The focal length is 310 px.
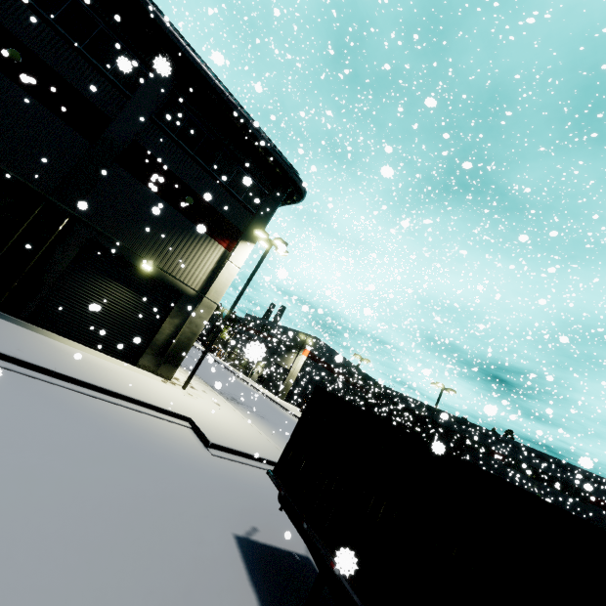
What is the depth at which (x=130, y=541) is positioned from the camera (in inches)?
198

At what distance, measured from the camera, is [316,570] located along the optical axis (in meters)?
7.24

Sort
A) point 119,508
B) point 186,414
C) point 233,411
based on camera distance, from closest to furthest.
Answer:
1. point 119,508
2. point 186,414
3. point 233,411

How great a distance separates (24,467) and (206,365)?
117 feet

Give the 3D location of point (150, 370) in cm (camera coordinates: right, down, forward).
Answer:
(-816, 358, 1651)

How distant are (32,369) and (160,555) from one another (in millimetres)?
7280

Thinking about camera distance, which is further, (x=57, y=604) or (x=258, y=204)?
(x=258, y=204)

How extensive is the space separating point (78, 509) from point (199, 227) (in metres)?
5.02

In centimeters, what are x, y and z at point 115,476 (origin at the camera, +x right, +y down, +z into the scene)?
(-391, 361, 650)

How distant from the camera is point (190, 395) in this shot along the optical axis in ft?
53.7

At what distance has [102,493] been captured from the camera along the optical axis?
577cm

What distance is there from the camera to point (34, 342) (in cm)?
1101

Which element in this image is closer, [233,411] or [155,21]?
[155,21]

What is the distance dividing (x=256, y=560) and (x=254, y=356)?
655cm

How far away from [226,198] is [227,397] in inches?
578

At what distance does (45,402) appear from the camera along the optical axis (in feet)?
26.0

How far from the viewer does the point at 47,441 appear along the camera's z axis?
638cm

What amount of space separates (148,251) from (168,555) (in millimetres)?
13644

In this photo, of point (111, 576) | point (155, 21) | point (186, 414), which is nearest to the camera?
point (111, 576)

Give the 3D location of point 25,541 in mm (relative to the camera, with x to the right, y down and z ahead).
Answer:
(-3626, 3114, 4062)

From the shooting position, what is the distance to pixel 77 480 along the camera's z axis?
5755 mm

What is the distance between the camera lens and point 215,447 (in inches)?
437

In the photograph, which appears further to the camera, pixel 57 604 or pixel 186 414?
pixel 186 414
